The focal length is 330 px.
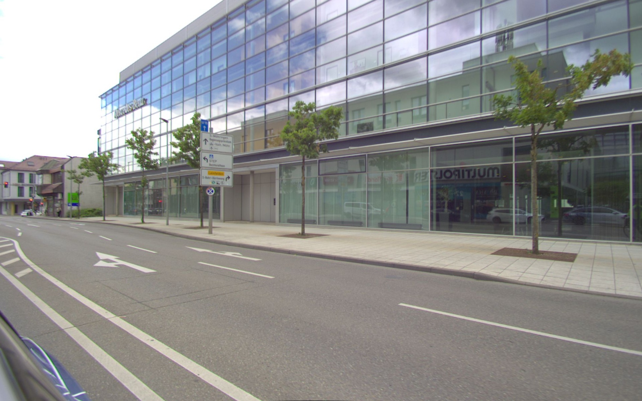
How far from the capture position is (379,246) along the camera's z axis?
12.6 metres

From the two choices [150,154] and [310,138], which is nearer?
[310,138]

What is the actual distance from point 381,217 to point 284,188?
784 cm

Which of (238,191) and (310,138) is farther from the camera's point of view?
(238,191)

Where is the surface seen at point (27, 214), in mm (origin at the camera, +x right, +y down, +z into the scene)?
(-57431, 2869, 66440)

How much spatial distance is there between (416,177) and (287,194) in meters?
9.38

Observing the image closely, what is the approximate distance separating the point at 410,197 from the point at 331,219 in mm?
5381

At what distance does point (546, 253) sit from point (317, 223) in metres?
12.5

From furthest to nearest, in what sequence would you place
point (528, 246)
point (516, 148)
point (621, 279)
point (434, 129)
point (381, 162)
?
point (381, 162) > point (434, 129) > point (516, 148) > point (528, 246) > point (621, 279)

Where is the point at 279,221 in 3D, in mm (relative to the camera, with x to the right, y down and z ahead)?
(-2517, 1504, 23177)

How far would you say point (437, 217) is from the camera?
52.3 ft

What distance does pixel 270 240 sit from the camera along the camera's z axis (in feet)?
49.9

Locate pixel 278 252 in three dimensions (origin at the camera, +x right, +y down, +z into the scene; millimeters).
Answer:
(-1351, 1840, 11843)

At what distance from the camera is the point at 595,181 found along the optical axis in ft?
40.5

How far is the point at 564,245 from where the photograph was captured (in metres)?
12.0

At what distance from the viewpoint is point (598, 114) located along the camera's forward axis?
39.7 ft

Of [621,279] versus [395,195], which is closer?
[621,279]

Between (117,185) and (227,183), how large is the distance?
32.8 m

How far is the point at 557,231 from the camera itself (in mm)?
12859

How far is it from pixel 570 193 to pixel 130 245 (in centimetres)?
1788

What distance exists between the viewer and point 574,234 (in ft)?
41.1

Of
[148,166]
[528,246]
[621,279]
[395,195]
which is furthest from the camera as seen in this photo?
[148,166]

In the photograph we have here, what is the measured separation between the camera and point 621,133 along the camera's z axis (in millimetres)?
11867
